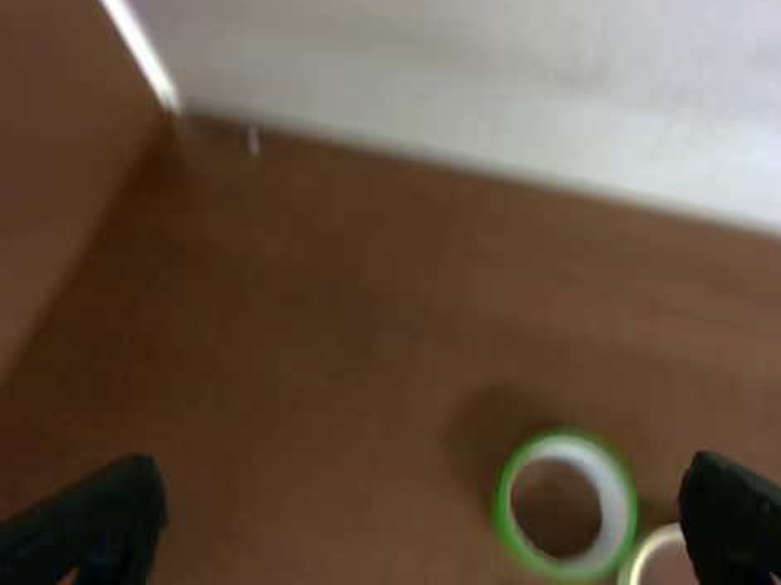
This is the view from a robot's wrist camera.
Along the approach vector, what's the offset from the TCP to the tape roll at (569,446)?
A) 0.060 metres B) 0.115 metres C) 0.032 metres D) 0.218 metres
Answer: D
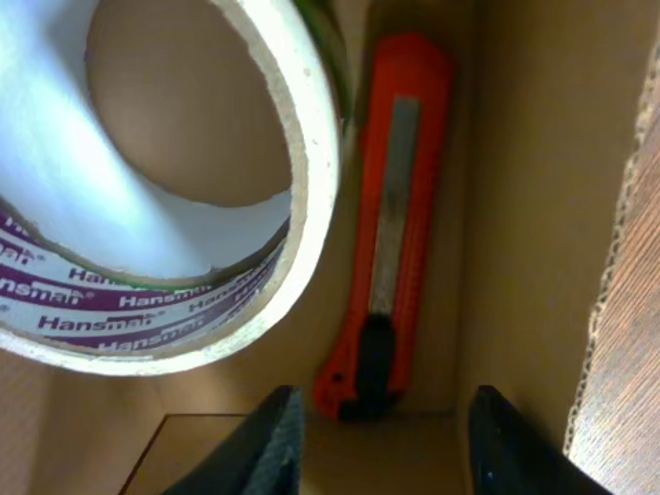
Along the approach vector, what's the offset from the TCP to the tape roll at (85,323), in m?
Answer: 0.009 metres
